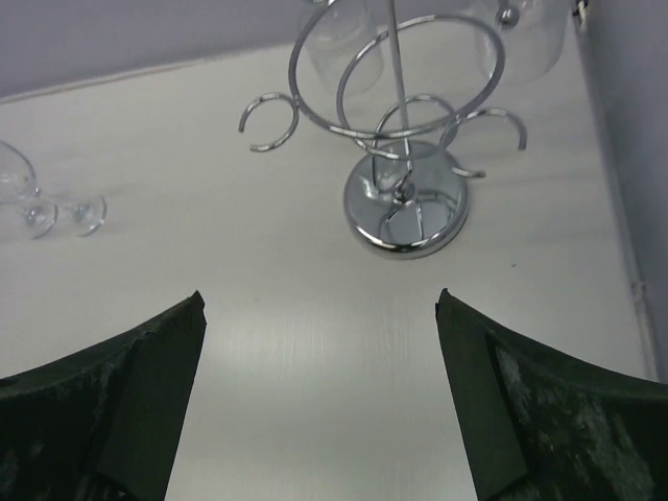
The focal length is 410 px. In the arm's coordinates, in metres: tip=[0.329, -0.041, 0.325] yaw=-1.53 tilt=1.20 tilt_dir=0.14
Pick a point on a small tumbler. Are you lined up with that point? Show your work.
Small tumbler: at (347, 28)
Spot straight below the gripper: (405, 358)
Error right in the image ≈ -0.014 m
Error up in the image ≈ 0.271 m
Image right, in the arm's axes = (cos(yaw), sin(yaw)) = (cos(-1.53), sin(-1.53)) = (0.041, -0.999)
Image up, in the arm's axes = (-sin(yaw), cos(yaw)) = (0.999, 0.041)
Move = error right × image right + error up × image up = -0.014 × (0.041, -0.999) + 0.271 × (0.999, 0.041) = (0.270, 0.025) m
Target = tip + move = (0.329, -0.041) + (0.270, 0.025) = (0.599, -0.016) m
Distance to move = √(0.270² + 0.025²) = 0.271 m
Lined up (within 0.02 m)? 0.271 ≥ 0.02, so no
